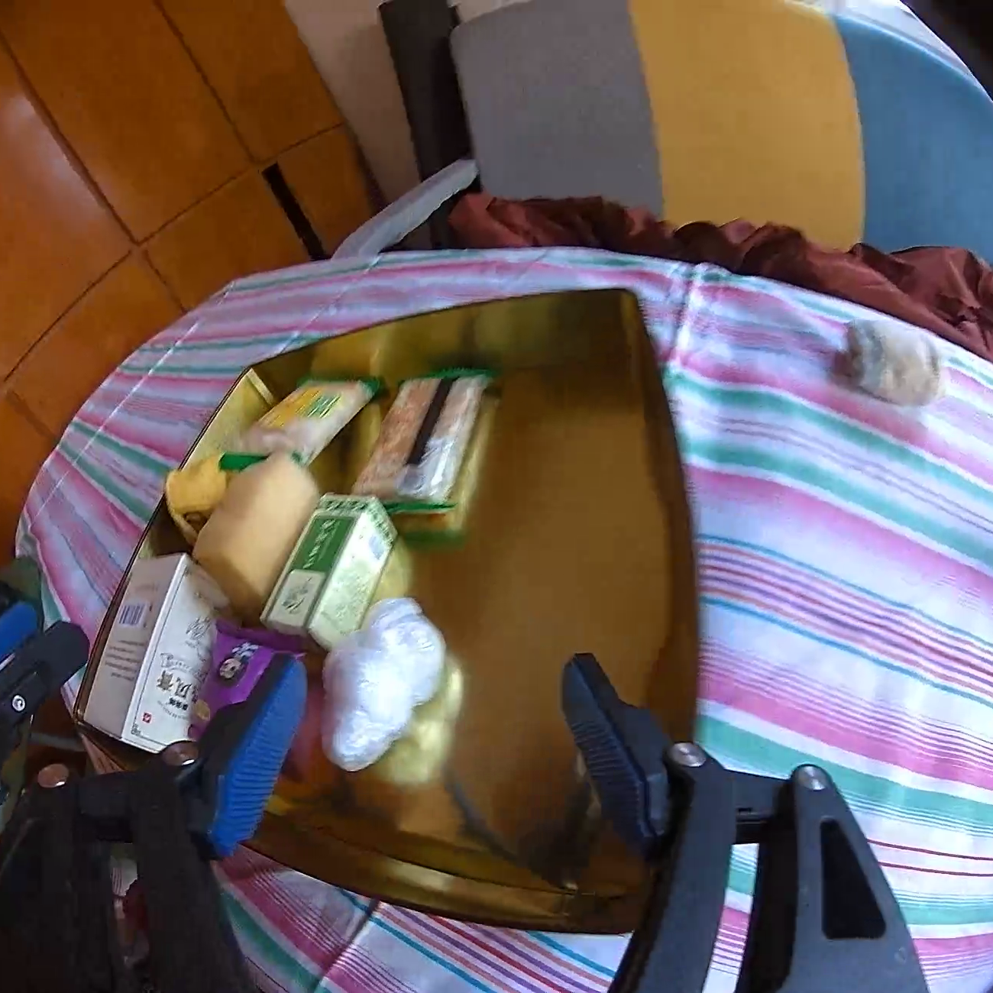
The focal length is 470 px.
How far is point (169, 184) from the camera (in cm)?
67.4
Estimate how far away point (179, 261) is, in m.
0.777
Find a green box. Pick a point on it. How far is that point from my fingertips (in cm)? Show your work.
Where the fingertips would meet: at (435, 663), depth ≈ 12.9 cm
Green box: at (328, 574), depth ≈ 19.7 cm
Forward = object depth - fingertip depth = 19.7 - 12.9 = 6.8 cm
Right of the fingertips ≈ -4.5 cm
Down from the fingertips ≈ -1.9 cm
Distance = sqrt(forward^2 + right^2 + down^2) = sqrt(6.8^2 + (-4.5)^2 + (-1.9)^2) = 8.4 cm
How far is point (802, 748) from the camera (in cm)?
12.1
